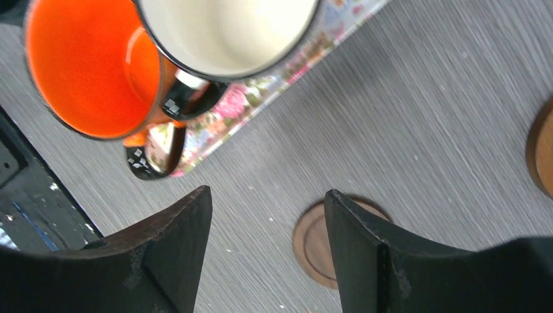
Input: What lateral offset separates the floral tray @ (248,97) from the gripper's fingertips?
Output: Left by 0.016 meters
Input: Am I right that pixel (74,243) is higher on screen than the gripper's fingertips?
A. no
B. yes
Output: A
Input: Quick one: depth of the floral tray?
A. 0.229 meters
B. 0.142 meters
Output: A
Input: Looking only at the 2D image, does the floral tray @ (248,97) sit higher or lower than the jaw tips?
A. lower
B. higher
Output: B
